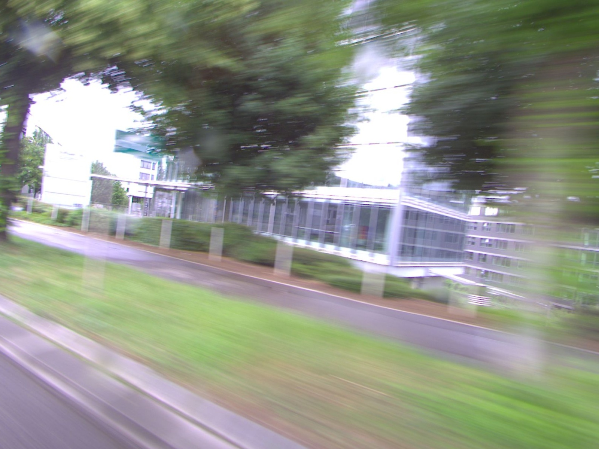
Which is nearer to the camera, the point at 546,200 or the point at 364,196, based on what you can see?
the point at 546,200

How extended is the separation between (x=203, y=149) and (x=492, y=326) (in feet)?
28.5

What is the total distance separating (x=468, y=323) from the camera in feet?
22.4

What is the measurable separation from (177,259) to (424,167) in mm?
7514

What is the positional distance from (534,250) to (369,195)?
2227cm

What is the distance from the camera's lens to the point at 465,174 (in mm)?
8562

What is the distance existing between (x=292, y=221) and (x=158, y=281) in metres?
25.8

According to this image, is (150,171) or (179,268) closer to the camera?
(150,171)

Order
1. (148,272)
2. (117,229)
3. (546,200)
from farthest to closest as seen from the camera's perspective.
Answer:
1. (117,229)
2. (148,272)
3. (546,200)

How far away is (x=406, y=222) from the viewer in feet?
79.1

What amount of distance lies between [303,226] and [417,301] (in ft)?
68.7

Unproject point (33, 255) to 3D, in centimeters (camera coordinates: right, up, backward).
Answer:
(-538, -61, -781)

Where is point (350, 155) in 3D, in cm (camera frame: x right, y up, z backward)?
(166, 215, -1196)

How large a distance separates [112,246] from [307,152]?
713cm

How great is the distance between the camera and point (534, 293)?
2.41 meters

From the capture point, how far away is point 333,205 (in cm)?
2649

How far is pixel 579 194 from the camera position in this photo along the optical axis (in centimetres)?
239

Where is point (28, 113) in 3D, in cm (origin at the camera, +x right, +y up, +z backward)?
(-601, 238, -864)

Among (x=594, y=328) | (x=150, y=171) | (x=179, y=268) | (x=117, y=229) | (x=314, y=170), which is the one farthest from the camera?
(x=117, y=229)

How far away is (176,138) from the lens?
43.3 ft

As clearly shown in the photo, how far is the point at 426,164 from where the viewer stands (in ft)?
30.0

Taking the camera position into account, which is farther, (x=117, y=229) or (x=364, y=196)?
(x=364, y=196)

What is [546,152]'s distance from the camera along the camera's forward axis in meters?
2.65
